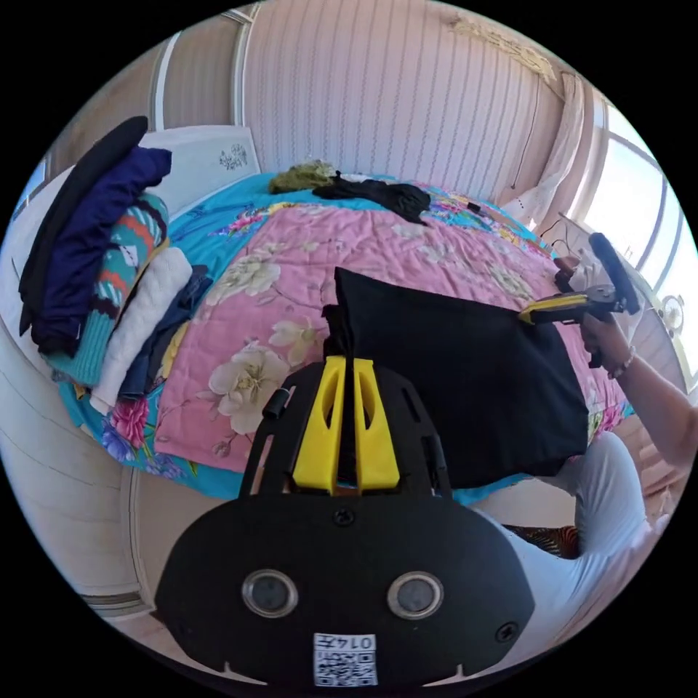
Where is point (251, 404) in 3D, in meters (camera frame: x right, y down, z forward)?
(-0.169, 0.082, 0.309)

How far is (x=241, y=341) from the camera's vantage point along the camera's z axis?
14.59 inches

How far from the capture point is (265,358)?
35.3 centimetres

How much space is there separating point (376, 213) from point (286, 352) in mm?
905

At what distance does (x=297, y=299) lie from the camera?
0.446 m

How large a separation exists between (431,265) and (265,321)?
1.798 ft

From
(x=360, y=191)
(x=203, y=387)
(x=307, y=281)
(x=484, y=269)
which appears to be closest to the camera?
(x=203, y=387)

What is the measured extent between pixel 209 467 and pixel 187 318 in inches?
14.37

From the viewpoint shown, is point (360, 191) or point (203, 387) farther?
point (360, 191)

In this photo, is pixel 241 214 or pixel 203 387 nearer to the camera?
pixel 203 387

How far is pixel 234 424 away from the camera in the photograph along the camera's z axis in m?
0.292

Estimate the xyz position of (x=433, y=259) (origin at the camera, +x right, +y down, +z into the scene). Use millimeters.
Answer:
(286, -342, 649)

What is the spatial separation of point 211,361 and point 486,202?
312.5cm

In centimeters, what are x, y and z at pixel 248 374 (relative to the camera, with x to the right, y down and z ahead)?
(-18.7, 3.5, 33.4)

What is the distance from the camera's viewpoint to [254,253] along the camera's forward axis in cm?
58.8

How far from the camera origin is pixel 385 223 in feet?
2.588

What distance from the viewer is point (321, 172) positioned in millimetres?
1178

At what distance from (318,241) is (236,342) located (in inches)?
18.27

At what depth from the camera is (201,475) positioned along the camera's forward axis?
0.264m

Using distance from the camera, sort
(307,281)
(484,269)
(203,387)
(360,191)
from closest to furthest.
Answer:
(203,387)
(307,281)
(484,269)
(360,191)

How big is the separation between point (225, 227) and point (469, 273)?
1.082 metres

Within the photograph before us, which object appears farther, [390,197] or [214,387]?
[390,197]

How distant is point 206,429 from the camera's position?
28.3cm
